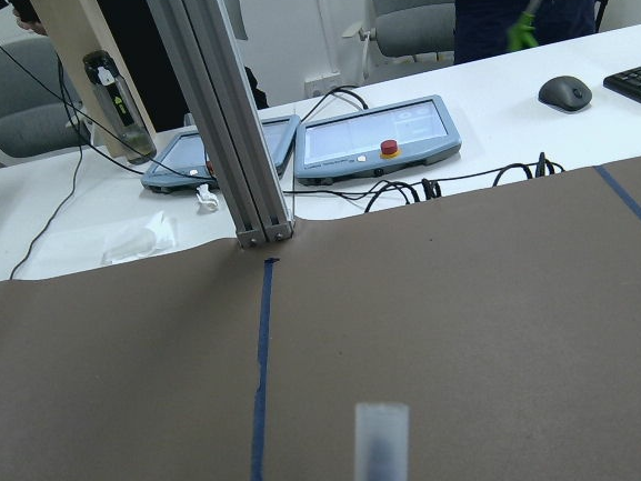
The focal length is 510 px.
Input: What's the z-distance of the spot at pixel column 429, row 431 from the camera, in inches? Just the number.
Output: 15.2
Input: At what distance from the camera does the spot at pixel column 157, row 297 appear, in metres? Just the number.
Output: 0.592
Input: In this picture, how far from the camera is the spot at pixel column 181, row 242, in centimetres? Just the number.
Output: 86.9
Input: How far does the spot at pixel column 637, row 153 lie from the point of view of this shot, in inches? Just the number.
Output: 31.0
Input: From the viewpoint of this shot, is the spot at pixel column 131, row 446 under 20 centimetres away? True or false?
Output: False
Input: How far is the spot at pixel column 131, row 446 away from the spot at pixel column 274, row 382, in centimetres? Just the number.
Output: 13.0
